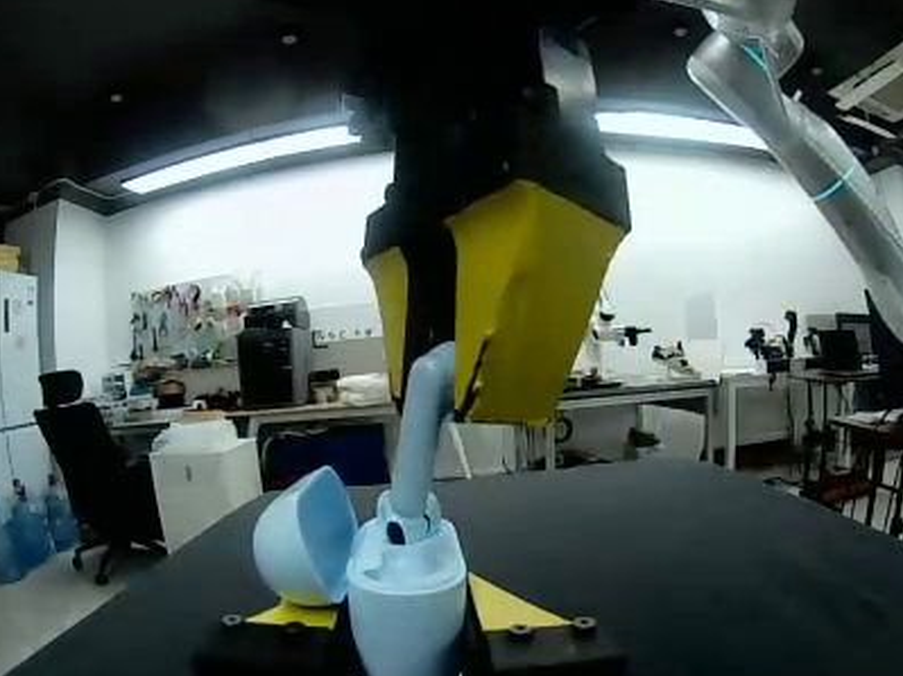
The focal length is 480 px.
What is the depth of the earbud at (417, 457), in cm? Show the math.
Real size ≈ 3.3 cm
Edge pixels: (407, 519), (437, 347)
Apparent size = √((437 - 407)² + (519 - 347)²) = 175 px
Depth = focal length × real size / apparent size = 480 × 3.3 / 175 = 9.1 cm
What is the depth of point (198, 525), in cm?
213.5
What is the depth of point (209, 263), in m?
3.245
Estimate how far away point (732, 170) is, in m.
2.814
